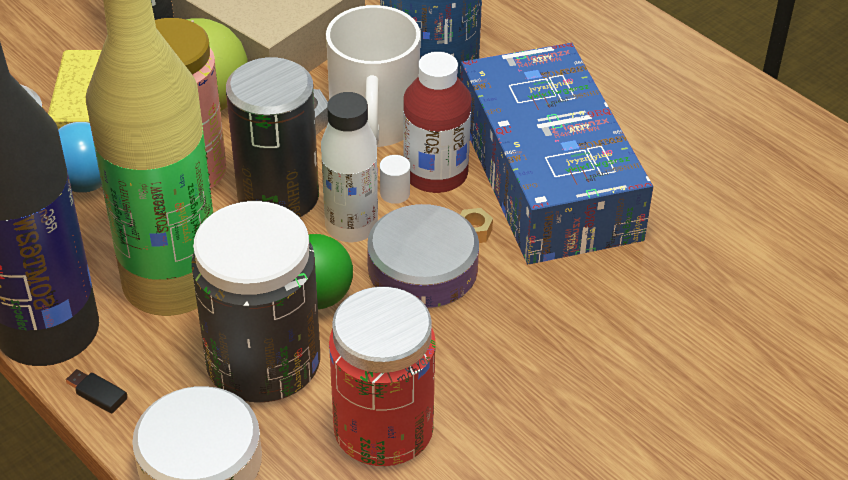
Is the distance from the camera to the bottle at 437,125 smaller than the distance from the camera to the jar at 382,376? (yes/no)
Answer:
no
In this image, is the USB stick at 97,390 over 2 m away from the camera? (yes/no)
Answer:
no
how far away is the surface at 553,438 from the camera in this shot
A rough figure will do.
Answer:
~1.06 m
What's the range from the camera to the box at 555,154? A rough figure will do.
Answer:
~1.18 m
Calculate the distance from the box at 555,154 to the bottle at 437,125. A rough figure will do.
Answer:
~0.09 m
